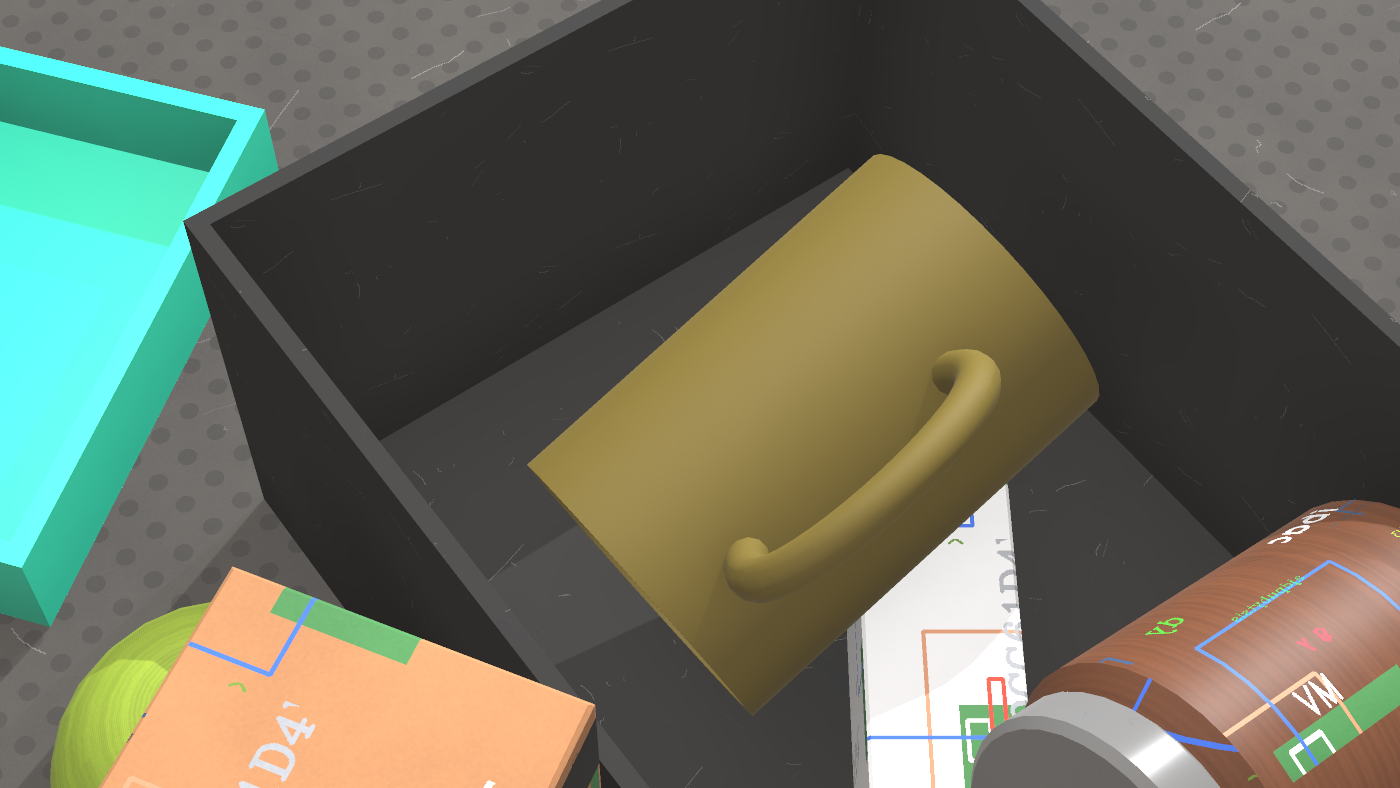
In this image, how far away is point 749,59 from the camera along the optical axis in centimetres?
60.3

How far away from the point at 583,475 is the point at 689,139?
13.3 cm

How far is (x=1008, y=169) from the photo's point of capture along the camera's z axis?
59.8 cm

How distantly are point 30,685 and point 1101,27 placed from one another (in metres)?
0.372

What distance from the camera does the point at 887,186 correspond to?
0.525m

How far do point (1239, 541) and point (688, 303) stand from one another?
0.165 meters

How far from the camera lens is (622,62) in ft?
1.865

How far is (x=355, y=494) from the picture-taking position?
50.9cm

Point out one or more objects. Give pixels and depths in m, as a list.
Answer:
- mug (820, 426): 0.505 m

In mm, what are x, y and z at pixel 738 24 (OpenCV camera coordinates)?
(10, -95, 588)

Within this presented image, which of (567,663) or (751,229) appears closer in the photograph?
(567,663)

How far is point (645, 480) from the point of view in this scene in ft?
1.661

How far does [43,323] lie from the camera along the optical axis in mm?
642

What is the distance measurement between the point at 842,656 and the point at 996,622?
0.191 ft

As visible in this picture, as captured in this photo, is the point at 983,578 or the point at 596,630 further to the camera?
the point at 596,630

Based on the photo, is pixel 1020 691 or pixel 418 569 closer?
pixel 418 569

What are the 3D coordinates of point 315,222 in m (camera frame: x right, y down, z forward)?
(-0.090, -0.040, 0.537)

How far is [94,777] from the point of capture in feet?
1.634
